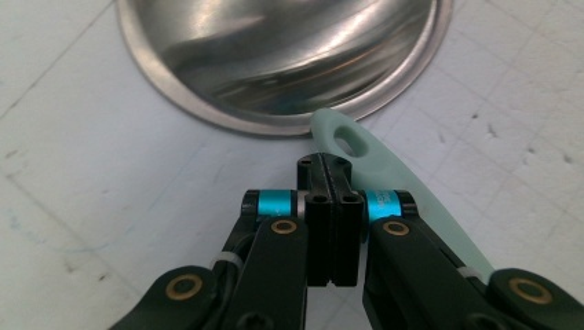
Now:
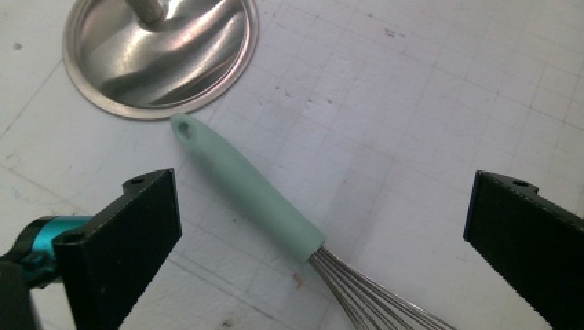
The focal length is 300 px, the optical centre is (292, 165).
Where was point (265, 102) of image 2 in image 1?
[451, 138]
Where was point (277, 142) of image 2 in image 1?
[467, 217]
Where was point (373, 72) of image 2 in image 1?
out of view
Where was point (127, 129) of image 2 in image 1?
[206, 143]
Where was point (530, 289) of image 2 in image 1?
on the gripper
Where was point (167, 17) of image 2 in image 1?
out of view
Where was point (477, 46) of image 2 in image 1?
out of view
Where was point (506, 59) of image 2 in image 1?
out of view
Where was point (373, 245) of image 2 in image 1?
out of view
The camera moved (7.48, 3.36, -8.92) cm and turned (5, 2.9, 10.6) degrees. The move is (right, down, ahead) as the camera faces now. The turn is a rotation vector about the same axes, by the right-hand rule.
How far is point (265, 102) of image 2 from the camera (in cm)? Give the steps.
Same point in image 1: (451, 138)
Lens distortion: small
With the camera's turn undone = (451, 138) rotated by (-5, -2.9, -10.6) degrees = (426, 138)
Shift in x = 426 − 265 = 161 px
Pixels from centre = 426 − 292 = 134 px
Depth = (focal length × move right − pixels from centre × move ahead) ÷ shift = (300 × 7.48 − 134 × (-8.92)) ÷ 161 = (2244 − (-1195.28)) ÷ 161 = 3439.28 ÷ 161 = 21.4 cm
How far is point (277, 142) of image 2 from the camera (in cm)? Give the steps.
Same point in image 1: (467, 217)
Lens distortion: small
With the camera's turn undone = (467, 217) rotated by (-5, -2.9, -10.6) degrees = (458, 211)
Shift in x = 458 − 277 = 181 px
Pixels from centre = 458 − 292 = 166 px
Depth = (focal length × move right − pixels from centre × move ahead) ÷ shift = (300 × 7.48 − 166 × (-8.92)) ÷ 181 = (2244 − (-1480.72)) ÷ 181 = 3724.72 ÷ 181 = 20.6 cm
